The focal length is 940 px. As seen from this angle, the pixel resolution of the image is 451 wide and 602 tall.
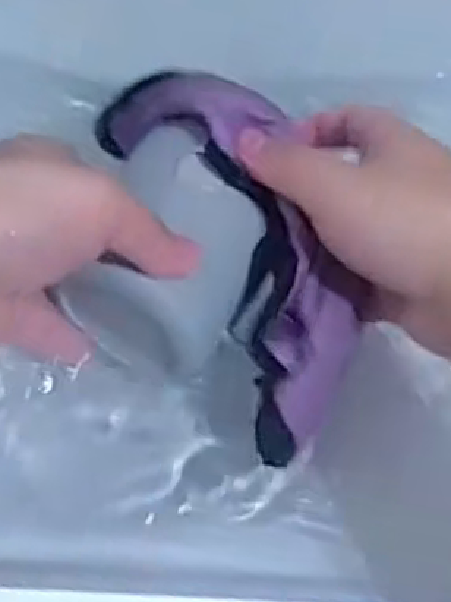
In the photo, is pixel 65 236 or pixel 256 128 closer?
pixel 65 236

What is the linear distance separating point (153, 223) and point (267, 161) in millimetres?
64

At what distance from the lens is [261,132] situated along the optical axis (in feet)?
1.278

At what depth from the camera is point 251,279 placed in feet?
1.309

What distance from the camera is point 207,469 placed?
412mm

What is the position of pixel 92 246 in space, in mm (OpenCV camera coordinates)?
(-47, -19, 329)

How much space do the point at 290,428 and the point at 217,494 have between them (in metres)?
0.047

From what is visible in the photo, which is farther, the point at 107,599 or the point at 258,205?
the point at 258,205

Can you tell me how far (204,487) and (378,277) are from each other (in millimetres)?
123

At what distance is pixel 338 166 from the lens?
0.372 metres

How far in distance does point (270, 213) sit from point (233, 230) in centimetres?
1.7

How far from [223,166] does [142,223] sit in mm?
59

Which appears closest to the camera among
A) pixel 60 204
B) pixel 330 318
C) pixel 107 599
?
pixel 107 599

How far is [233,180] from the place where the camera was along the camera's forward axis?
390mm

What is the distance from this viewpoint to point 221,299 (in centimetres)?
39.7

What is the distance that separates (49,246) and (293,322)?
112 millimetres

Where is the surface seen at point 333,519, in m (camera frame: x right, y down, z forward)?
(0.044, 0.089, 0.389)

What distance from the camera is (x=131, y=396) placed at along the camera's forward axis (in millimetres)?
441

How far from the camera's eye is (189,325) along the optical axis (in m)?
0.397

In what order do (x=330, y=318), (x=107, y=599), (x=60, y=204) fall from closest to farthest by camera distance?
1. (x=107, y=599)
2. (x=60, y=204)
3. (x=330, y=318)

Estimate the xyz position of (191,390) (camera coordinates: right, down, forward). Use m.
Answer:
(-0.017, 0.042, 0.442)

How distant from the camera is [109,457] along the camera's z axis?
410 mm
